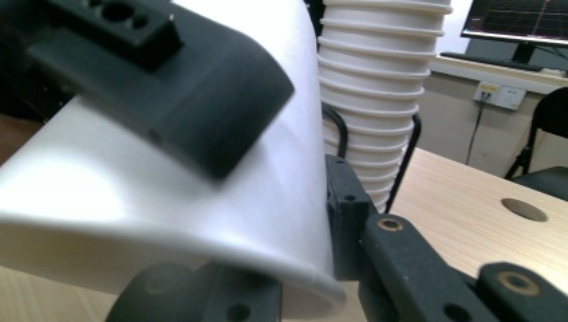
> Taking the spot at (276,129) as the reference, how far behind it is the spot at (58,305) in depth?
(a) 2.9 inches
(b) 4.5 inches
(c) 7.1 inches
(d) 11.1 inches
b
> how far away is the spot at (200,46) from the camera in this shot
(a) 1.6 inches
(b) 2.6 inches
b
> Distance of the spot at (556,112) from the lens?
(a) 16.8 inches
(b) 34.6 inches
b
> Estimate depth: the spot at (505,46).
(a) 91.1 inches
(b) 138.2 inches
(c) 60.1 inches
c
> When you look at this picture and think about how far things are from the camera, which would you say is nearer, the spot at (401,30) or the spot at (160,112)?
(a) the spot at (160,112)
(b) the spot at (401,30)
a
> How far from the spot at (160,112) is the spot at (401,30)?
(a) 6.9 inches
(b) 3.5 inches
a
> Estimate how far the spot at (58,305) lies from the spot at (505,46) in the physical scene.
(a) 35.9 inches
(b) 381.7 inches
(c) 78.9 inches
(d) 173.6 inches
c
